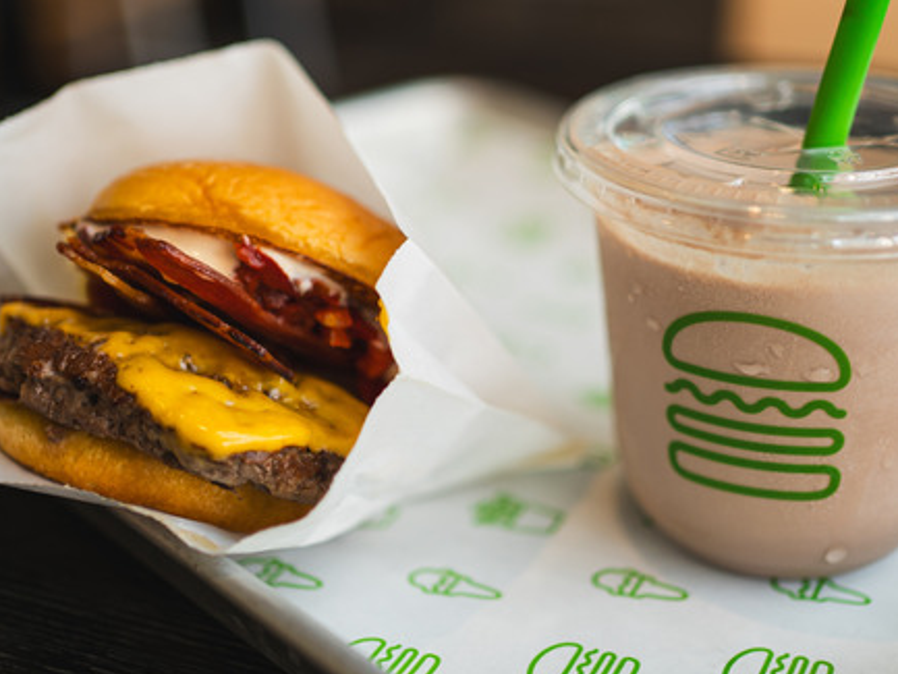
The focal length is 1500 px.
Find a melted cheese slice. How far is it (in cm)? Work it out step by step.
Location: (210, 384)
Endpoints: (3, 305), (351, 442)
Size in the image = √((351 − 3)² + (442 − 305)²) = 374 px
Actual size ≈ 7.7 cm
Distance = focal length × actual size / size in the image = 1500 × 7.7 / 374 = 30.9 cm
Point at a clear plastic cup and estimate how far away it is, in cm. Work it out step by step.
Location: (797, 301)
Endpoints: (772, 575), (814, 73)
Size in the image = √((814 − 772)² + (575 − 73)²) = 504 px
Actual size ≈ 10.3 cm
Distance = focal length × actual size / size in the image = 1500 × 10.3 / 504 = 30.7 cm
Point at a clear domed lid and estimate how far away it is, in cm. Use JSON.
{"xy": [795, 189], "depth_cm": 29.5}
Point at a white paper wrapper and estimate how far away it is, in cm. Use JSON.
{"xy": [220, 123], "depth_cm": 37.1}
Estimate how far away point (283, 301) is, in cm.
31.9
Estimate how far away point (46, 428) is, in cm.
31.9
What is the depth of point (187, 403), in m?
0.298
